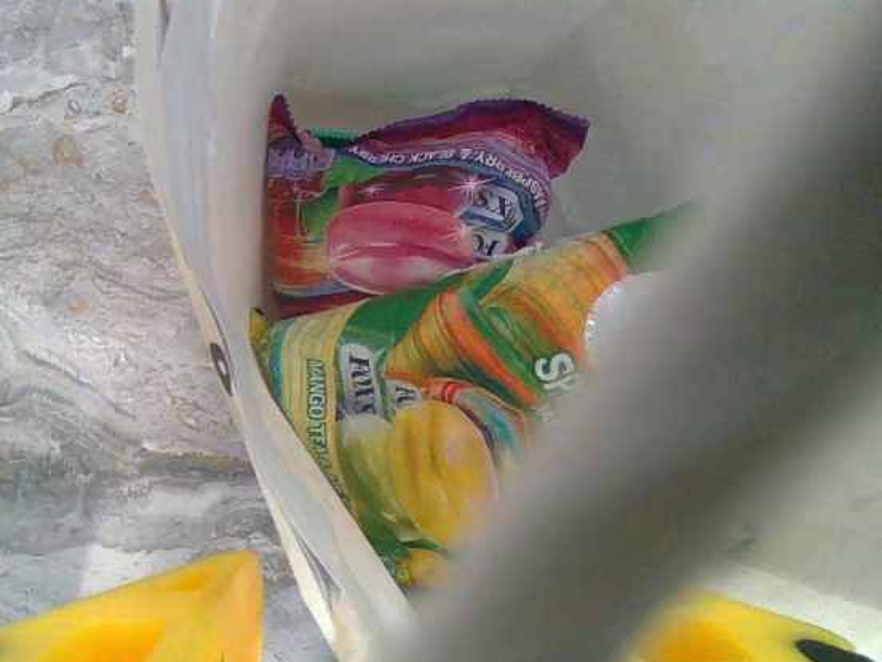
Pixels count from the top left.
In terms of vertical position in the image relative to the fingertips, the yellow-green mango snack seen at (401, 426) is further up.
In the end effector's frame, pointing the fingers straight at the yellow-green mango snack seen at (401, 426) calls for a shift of 0.2 inches right and 1.3 inches down.
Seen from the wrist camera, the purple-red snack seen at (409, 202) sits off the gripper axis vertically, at 1.0 inches up.
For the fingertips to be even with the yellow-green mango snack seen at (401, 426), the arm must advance 3.7 inches.
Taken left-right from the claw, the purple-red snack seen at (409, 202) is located 0.3 inches right.
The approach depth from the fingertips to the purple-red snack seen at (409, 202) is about 5.5 inches.
